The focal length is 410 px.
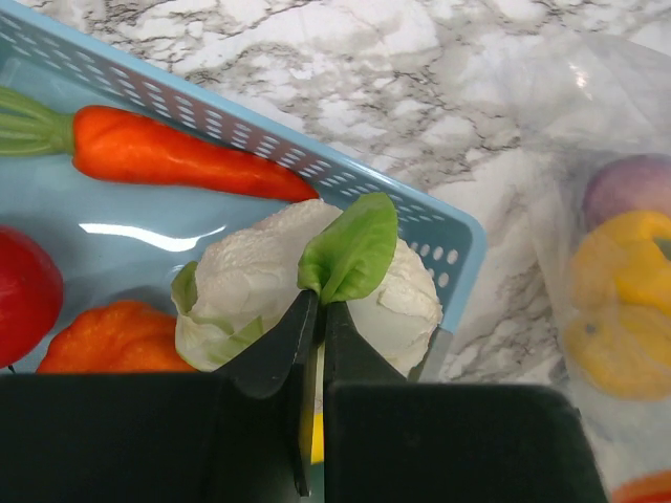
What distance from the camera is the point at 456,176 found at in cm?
31.7

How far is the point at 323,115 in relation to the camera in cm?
28.4

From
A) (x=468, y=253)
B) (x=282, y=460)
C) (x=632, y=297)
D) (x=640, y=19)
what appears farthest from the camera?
(x=640, y=19)

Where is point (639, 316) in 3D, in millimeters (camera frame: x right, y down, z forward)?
(190, 38, 256)

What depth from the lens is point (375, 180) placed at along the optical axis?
21.8cm

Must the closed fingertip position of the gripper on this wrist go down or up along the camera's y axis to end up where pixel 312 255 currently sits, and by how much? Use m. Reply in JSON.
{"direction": "up", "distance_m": 0.019}

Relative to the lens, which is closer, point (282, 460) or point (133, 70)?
point (282, 460)

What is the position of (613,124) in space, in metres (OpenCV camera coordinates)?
(0.239, -0.115, 0.352)

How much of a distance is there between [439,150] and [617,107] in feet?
0.58

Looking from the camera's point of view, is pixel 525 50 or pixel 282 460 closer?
pixel 282 460

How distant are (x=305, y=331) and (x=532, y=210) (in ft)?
0.97

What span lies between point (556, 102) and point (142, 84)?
1.015 ft

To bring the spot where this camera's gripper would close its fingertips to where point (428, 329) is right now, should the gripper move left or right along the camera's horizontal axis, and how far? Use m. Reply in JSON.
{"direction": "right", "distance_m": 0.041}

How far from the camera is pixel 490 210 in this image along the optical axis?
0.33 meters

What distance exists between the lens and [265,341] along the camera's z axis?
9.7 centimetres

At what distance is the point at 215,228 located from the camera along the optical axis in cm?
27.1

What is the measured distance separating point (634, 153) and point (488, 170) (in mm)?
152

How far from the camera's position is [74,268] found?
0.25 meters

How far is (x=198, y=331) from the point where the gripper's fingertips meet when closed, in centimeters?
4.7

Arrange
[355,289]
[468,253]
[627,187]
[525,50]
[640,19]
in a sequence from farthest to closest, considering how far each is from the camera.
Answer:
[640,19]
[525,50]
[627,187]
[468,253]
[355,289]

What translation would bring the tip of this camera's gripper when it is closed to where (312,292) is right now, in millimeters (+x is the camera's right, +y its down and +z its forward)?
(-2, -6, -7)

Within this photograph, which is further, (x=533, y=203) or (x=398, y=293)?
(x=533, y=203)

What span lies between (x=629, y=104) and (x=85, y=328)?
0.45 metres

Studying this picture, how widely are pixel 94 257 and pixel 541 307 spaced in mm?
346

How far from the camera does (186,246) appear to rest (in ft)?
0.88

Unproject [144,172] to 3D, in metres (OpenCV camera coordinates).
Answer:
(-0.108, -0.047, 0.228)

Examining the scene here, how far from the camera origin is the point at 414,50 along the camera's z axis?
0.972ft
